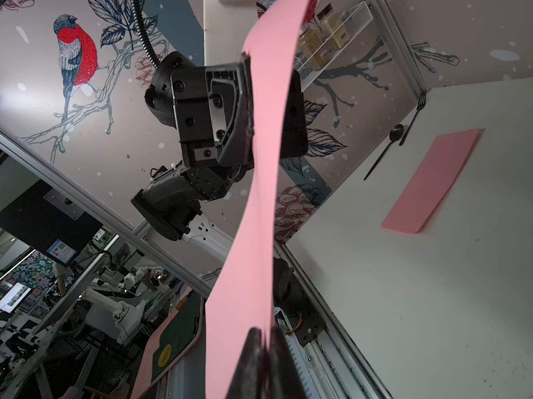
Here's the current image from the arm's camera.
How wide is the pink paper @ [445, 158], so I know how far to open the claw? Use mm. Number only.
94
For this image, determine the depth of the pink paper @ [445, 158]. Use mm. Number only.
623
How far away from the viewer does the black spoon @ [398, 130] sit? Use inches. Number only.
31.3
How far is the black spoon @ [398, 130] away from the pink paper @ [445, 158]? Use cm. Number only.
20.3
